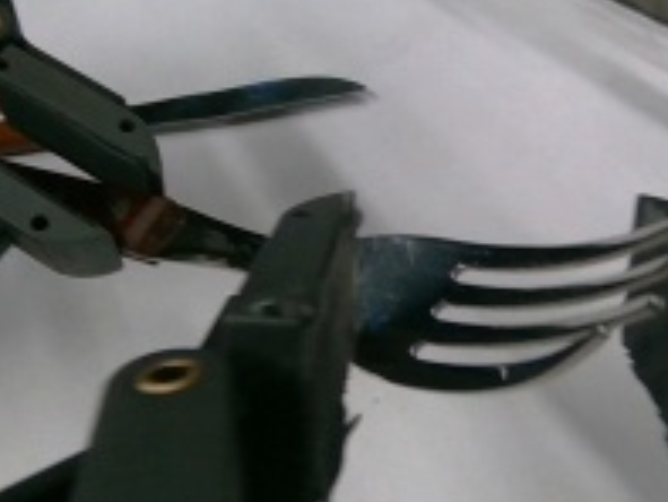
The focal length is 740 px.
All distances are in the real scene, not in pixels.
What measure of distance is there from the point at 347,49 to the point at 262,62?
37 millimetres

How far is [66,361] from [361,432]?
10.8 centimetres

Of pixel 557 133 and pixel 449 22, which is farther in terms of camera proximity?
pixel 449 22

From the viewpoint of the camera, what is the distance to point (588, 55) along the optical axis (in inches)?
8.48

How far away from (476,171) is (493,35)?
5.9 cm

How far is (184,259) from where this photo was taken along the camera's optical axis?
0.515ft

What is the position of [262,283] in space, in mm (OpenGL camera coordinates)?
(-7, -3, -80)

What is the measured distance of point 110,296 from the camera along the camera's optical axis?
0.821 ft

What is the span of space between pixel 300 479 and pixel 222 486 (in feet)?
0.062

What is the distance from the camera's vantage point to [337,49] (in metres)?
0.275

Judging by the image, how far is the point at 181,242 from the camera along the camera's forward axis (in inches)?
6.10

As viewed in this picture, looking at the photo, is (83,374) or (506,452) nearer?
(506,452)

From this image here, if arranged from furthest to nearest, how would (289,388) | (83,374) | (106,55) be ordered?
1. (106,55)
2. (83,374)
3. (289,388)

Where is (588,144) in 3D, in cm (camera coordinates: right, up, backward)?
(7.1, 3.0, -19.7)

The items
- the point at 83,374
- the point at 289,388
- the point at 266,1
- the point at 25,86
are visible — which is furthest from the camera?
the point at 266,1

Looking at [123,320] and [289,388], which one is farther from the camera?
[123,320]

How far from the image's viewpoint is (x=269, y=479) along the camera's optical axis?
0.250 feet

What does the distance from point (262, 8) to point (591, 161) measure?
0.176m

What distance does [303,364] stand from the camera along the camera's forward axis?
0.236 ft

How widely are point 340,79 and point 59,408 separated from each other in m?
0.138

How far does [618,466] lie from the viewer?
0.149 meters

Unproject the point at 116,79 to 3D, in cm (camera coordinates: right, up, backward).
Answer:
(-9.4, 7.6, -33.1)

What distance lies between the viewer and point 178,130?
0.943 feet
